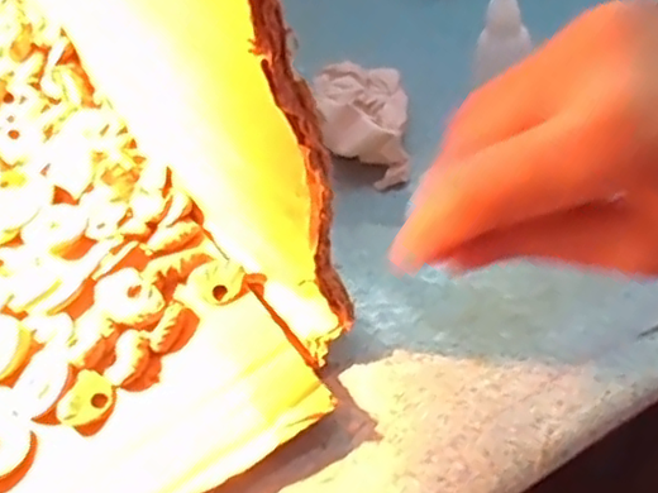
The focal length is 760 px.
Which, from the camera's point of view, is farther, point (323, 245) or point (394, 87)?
point (394, 87)

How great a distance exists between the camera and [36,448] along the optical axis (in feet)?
0.992

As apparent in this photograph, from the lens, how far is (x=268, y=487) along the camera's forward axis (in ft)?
0.934

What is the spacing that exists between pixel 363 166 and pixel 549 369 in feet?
0.472

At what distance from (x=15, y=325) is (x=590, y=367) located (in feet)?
0.782

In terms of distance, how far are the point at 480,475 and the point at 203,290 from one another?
14.0 centimetres

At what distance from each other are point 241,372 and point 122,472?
2.28 inches

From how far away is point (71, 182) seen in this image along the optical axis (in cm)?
39.3

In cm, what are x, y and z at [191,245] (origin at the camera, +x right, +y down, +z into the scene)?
(-6.2, 0.0, 35.8)

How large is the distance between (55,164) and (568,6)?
31.7 centimetres

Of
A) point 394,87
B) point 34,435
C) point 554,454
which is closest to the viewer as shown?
point 554,454

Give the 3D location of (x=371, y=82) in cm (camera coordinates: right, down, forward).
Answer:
(2.2, -8.4, 39.9)

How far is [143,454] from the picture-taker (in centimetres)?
29.8

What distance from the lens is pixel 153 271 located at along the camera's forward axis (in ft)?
1.112

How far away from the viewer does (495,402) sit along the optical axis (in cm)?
29.1

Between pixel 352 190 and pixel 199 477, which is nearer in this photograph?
pixel 199 477

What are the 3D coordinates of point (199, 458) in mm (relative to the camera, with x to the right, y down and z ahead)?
(-49, 80, 290)

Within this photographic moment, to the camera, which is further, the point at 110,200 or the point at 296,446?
the point at 110,200

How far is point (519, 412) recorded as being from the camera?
0.940 ft

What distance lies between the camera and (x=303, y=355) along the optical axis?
0.311 metres

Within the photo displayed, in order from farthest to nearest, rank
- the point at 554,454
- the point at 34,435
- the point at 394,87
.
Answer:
the point at 394,87 > the point at 34,435 > the point at 554,454

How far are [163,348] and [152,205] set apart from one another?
79 mm

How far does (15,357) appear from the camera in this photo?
0.325 metres
